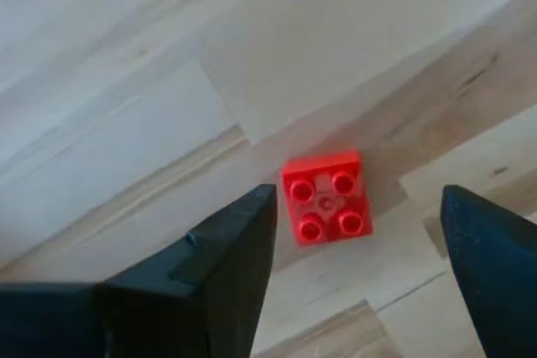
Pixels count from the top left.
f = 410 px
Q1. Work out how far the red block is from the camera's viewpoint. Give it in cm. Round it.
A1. 16 centimetres.

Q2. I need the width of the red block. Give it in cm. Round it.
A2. 3 centimetres.

